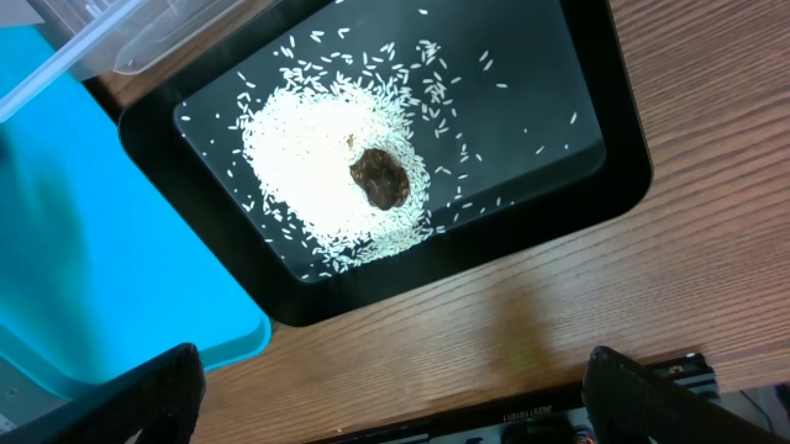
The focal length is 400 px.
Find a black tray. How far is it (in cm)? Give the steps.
Location: (580, 173)
Opposite edges: (173, 206), (618, 48)
Apparent size = sqrt((618 - 173)^2 + (206 - 48)^2) = 472 px
Real size: about 27.6 cm
Depth = focal length * real size / apparent size = 400 * 27.6 / 472 = 23.4 cm
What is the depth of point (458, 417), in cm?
38.4
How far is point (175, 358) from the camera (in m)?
0.09
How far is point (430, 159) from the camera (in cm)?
26.4
